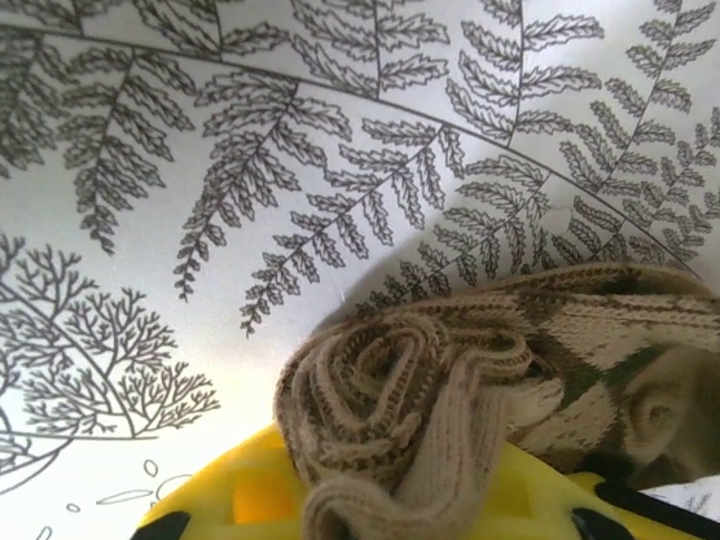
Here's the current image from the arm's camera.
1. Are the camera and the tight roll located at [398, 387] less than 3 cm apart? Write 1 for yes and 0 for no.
0
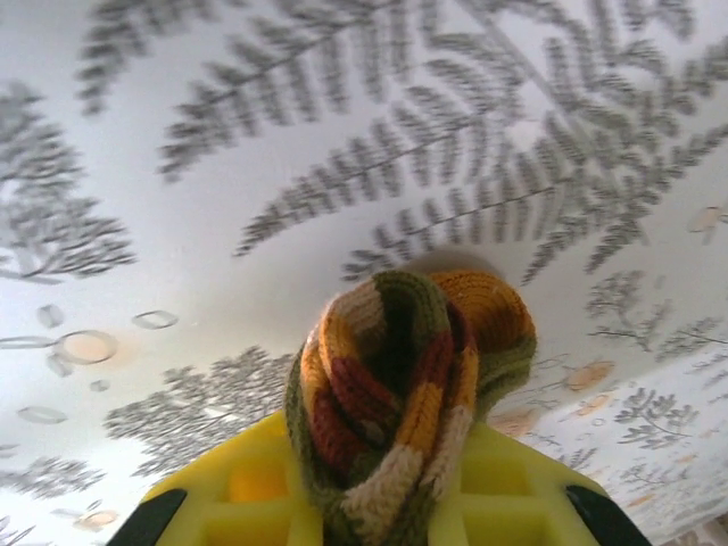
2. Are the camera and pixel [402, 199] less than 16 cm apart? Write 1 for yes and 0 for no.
1
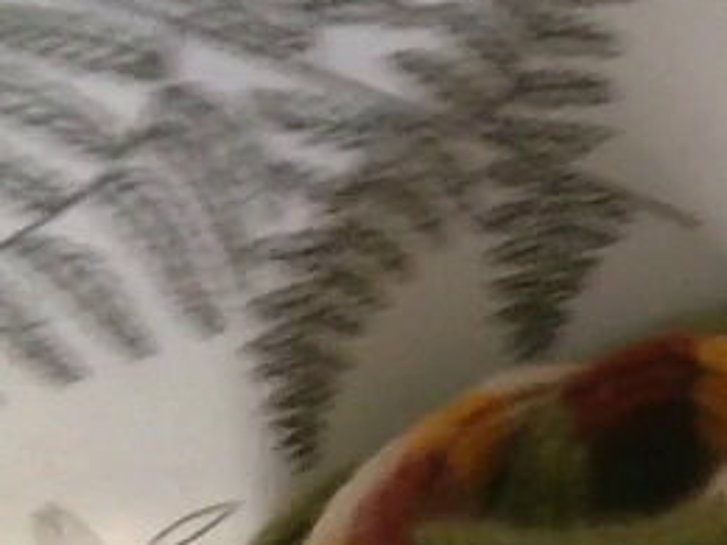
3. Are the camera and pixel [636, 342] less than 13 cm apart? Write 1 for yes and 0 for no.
1
